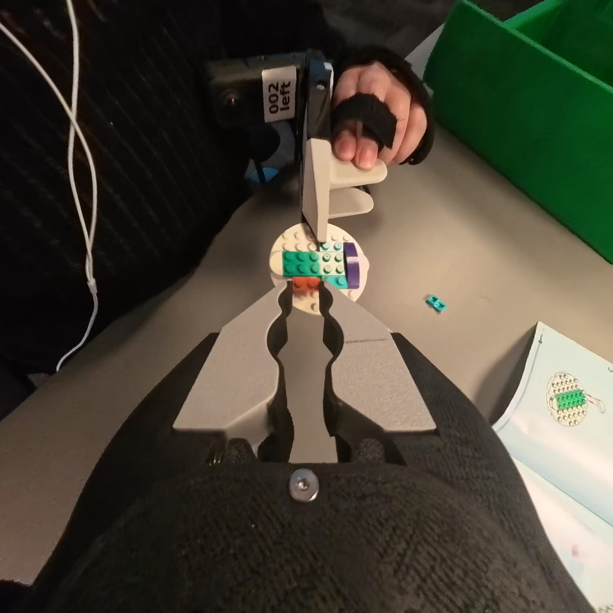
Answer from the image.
(1) How far away from the viewer does the surface at column 402, row 281 sit? Use inches.
Solution: 10.1
(2) Compute the depth of the surface at column 518, row 550 in camera coordinates. Use inches.
Solution: 1.7
(3) In this picture, how far from the camera is the surface at column 587, row 63? Use inches.
Solution: 12.5
(4) Along the viewing direction, how far away is the surface at column 528, row 244? Use inches.
Solution: 10.3
(5) How much distance separates the camera from the surface at column 363, row 204? Use inches.
Solution: 8.2
(6) How far is the surface at column 405, row 384 from me, looking through this camera? Use inches.
Solution: 3.0
